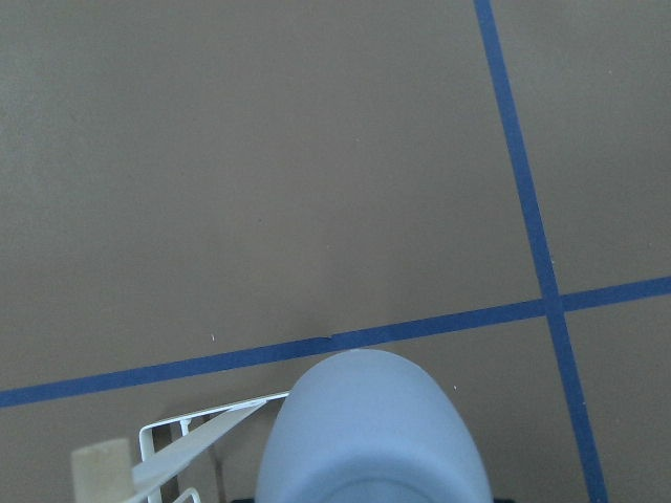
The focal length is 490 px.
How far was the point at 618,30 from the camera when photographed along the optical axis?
0.31 m

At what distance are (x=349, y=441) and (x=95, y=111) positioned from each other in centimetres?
29.5

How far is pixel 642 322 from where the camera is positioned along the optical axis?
282 mm

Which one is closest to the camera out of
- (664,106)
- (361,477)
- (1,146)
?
(361,477)

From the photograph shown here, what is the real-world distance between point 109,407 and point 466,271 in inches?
9.16

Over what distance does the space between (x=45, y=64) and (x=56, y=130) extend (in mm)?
50

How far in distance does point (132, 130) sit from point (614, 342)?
12.92 inches

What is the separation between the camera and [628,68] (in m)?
0.30

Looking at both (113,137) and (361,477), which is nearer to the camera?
(361,477)

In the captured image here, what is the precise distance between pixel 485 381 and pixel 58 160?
308 millimetres

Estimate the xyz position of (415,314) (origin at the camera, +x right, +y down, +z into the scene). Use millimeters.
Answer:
(48, 37, 292)

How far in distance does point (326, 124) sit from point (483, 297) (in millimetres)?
146

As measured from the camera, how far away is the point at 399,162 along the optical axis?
0.31 metres

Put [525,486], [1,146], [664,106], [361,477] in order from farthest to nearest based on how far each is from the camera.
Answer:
[1,146] > [664,106] > [525,486] > [361,477]

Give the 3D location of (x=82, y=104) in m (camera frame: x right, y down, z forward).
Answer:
(-0.172, -0.101, 0.330)

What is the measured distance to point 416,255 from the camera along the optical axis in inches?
11.71

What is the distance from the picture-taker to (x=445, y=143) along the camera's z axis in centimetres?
30.6

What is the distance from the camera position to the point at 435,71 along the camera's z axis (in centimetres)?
31.3

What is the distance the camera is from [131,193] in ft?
1.04

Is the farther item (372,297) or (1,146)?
(1,146)

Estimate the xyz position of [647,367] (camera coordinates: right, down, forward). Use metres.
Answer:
(0.179, 0.065, 0.278)

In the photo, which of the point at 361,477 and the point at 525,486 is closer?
the point at 361,477

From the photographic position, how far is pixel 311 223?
30.5cm
